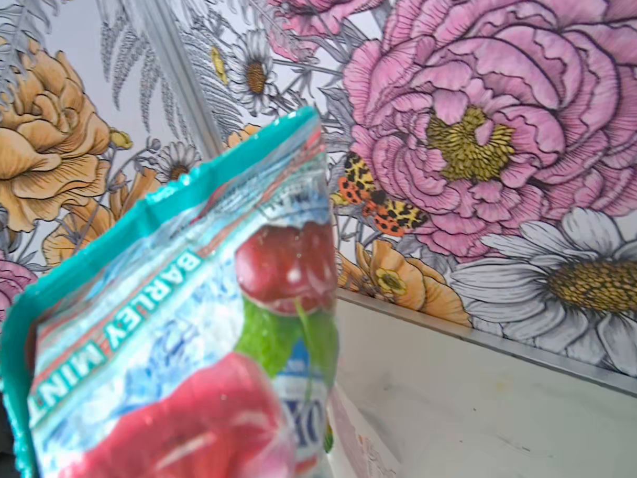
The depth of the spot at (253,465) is 5.7 cm.
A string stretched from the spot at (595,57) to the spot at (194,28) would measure 54.6 cm.
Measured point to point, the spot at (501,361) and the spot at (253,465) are 62.3 cm apart.
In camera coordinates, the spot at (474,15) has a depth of 42.9 cm.
